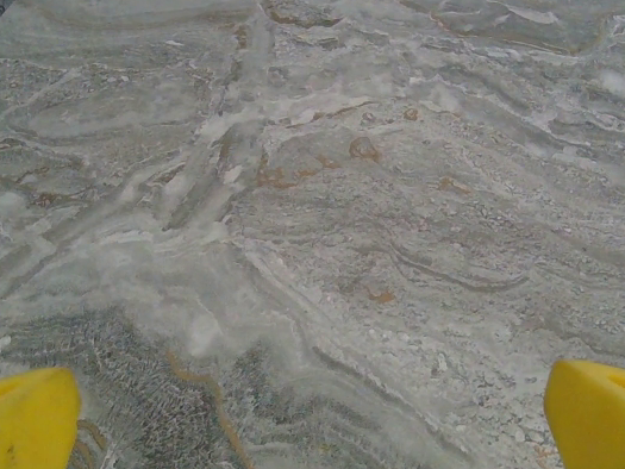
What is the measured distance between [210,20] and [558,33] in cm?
20.8

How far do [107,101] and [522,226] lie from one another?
0.211m

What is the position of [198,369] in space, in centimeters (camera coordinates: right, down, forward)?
(-3.9, 4.6, 16.0)

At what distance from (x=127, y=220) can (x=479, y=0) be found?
249 mm

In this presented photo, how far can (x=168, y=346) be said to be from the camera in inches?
6.50

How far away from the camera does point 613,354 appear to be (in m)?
0.161

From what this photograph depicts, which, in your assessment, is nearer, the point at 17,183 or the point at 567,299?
the point at 567,299

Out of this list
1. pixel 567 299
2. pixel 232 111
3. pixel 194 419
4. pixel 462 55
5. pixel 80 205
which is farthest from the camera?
pixel 462 55

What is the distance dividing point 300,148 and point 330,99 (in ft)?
0.124

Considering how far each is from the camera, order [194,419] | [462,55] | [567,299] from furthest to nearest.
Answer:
[462,55] → [567,299] → [194,419]

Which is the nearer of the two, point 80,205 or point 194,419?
point 194,419

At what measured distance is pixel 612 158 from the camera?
211 millimetres

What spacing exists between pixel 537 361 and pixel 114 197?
0.180 metres

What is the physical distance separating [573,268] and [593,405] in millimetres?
113

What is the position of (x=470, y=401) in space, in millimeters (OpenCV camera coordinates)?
(51, 54, 153)

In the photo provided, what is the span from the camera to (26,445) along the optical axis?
0.257 ft

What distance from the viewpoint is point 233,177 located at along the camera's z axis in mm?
209

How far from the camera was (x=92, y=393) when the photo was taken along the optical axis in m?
0.156

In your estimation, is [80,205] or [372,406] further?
[80,205]

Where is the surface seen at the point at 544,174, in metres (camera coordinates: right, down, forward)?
(0.103, -0.027, 0.207)

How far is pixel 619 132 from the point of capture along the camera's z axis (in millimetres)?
221

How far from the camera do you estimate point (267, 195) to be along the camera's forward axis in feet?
0.666

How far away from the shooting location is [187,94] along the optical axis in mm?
243
